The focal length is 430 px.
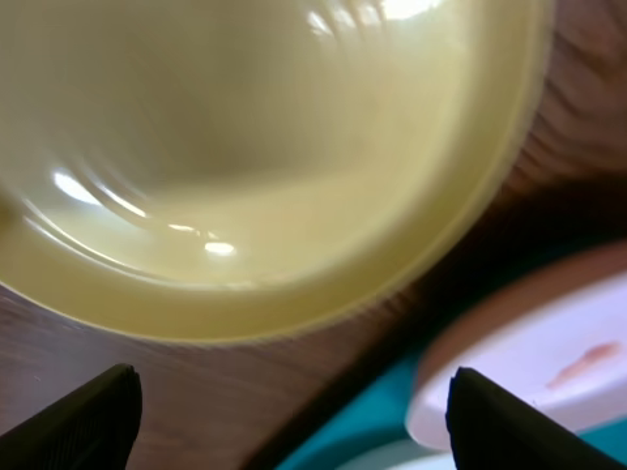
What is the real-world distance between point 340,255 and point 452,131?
6.6 cm

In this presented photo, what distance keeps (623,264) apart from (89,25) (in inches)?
8.47

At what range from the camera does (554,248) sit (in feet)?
0.69

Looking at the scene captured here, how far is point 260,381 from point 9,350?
12.3 centimetres

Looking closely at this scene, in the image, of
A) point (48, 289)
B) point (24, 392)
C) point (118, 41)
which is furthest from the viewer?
point (24, 392)

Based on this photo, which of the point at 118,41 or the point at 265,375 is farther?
the point at 265,375

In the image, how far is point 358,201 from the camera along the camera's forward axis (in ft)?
0.56

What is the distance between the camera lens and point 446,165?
0.561 feet

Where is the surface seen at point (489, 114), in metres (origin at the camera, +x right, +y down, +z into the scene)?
(0.067, -0.046, 0.165)

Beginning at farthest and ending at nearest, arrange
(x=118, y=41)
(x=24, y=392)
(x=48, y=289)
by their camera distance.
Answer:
(x=24, y=392)
(x=48, y=289)
(x=118, y=41)

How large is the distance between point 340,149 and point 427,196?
4.5cm

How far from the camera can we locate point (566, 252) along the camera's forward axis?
0.20 metres

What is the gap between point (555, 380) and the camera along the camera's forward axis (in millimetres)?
283

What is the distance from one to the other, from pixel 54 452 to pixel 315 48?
4.81 inches

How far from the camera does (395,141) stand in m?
0.16

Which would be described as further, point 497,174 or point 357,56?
point 497,174

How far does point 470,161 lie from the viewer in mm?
177

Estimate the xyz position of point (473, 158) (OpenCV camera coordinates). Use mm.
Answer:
(65, -31, 176)

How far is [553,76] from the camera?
0.16m

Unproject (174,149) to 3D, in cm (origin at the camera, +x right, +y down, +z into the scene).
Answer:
(-4.9, -3.0, 14.8)

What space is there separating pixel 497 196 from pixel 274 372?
0.475 feet

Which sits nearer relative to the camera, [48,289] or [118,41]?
[118,41]

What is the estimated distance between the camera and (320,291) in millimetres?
190
